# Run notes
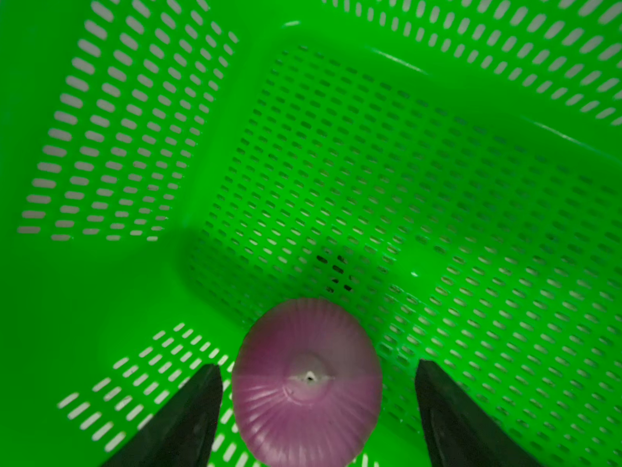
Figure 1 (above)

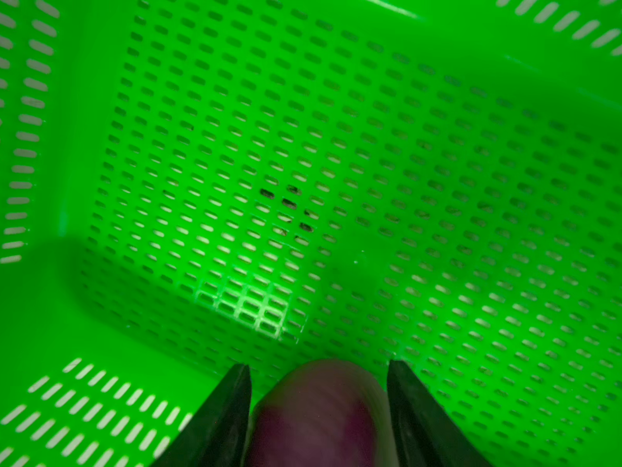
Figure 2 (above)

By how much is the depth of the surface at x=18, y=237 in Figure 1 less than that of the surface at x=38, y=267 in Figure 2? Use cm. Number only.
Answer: 2.2
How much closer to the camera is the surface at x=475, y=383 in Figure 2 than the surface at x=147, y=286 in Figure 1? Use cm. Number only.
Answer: 4.8
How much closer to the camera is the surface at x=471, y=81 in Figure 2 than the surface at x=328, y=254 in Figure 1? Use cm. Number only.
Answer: 6.4
